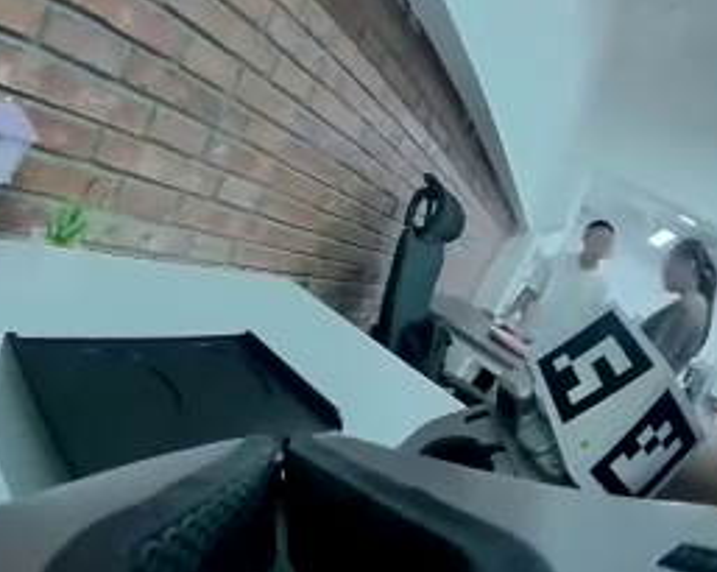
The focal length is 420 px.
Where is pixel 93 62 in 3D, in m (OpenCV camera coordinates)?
(-0.312, -0.269, 0.397)

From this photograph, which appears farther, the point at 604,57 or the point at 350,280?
the point at 604,57

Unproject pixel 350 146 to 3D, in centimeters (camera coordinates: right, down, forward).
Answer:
(-1.3, -32.1, 94.0)

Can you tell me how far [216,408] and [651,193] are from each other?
12.106 feet

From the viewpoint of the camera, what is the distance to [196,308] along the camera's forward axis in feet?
1.92

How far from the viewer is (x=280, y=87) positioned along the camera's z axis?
67.3 cm

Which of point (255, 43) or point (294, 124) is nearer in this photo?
point (255, 43)

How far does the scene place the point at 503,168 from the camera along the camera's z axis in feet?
5.84

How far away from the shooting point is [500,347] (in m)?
1.73

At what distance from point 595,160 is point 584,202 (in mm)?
655

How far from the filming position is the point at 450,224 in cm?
119.5

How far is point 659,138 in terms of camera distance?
113.81 inches

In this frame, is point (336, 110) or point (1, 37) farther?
point (336, 110)

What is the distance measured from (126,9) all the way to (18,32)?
138 mm

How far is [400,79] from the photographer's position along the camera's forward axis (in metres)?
0.97

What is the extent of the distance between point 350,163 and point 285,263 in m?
0.28

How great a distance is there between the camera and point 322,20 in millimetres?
664
